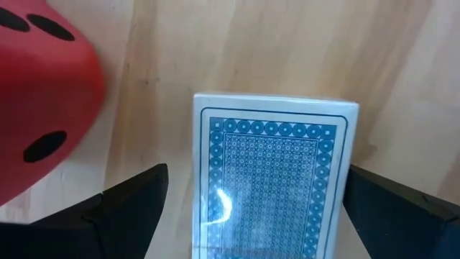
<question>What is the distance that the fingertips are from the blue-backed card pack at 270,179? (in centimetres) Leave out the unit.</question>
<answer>1.3</answer>
